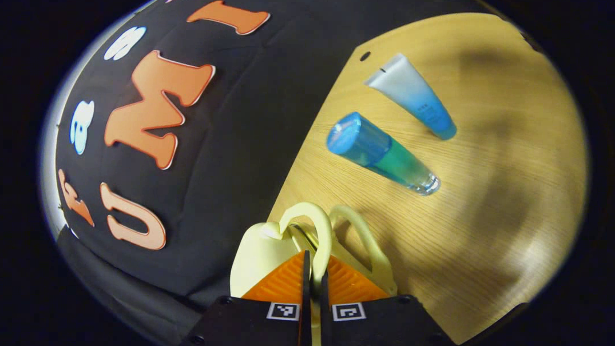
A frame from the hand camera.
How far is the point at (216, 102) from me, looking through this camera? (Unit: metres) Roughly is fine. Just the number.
0.51

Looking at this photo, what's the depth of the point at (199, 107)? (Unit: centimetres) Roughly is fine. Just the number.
49

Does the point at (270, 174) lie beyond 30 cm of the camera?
Yep.

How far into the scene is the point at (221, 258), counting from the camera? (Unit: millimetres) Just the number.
677

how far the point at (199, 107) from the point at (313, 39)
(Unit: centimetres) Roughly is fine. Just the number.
45

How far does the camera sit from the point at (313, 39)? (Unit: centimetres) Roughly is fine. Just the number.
45

